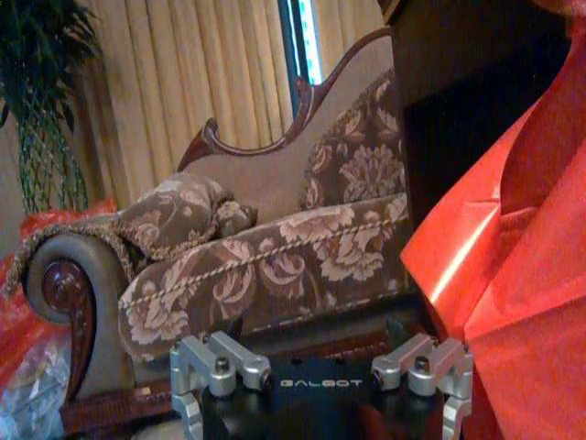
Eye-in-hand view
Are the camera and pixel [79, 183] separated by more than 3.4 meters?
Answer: No.
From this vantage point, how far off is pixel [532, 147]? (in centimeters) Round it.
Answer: 21 centimeters.
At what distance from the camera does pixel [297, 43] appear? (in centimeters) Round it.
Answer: 229 centimeters.
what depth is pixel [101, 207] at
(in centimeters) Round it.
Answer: 146 centimeters.
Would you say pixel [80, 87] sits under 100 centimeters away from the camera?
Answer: No.
